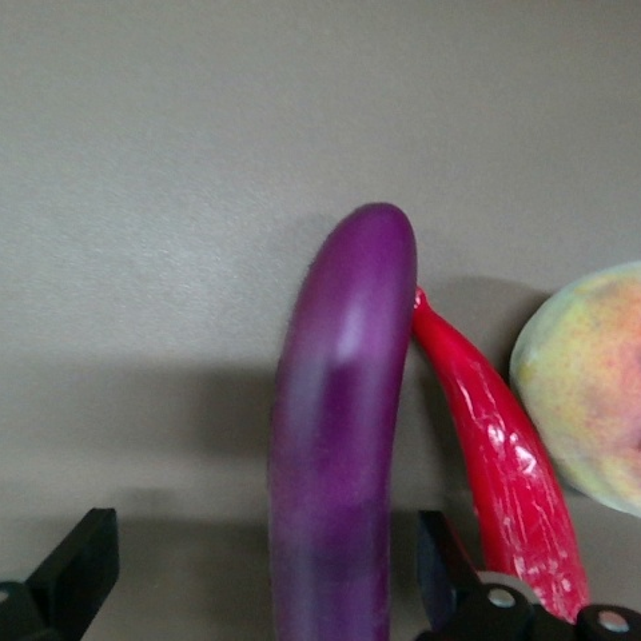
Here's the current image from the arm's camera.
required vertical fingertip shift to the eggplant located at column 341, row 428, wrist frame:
up by 1.4 inches
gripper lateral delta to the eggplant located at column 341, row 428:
right by 0.9 inches
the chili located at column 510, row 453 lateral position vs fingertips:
right by 2.9 inches
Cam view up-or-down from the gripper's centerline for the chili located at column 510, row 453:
up
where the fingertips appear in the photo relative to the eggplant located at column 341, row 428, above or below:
below
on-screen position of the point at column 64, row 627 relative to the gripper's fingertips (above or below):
below
